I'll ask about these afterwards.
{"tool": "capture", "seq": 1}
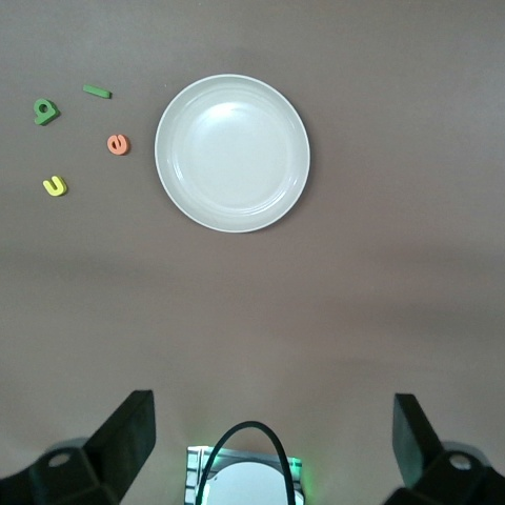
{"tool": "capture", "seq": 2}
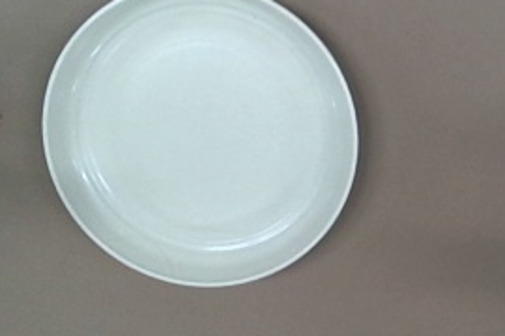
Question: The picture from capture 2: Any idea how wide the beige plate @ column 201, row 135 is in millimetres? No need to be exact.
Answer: Around 199 millimetres

